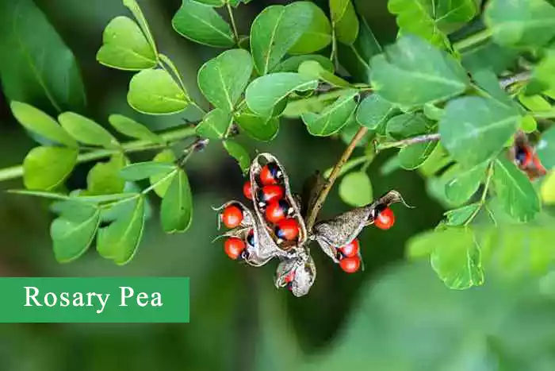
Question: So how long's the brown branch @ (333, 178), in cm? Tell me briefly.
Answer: That's around 3.6 cm.

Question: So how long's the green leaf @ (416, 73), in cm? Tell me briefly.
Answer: That's around 2.4 cm.

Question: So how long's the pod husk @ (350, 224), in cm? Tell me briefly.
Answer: That's around 3.1 cm.

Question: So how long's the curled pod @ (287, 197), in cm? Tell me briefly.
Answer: That's around 3.2 cm.

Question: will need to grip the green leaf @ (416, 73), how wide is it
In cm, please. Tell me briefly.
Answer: Looks like 1.6 cm.

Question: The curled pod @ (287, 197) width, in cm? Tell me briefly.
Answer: It measures about 1.3 cm.

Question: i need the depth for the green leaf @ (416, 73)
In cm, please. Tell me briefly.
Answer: It's roughly 24.5 cm from the lens.

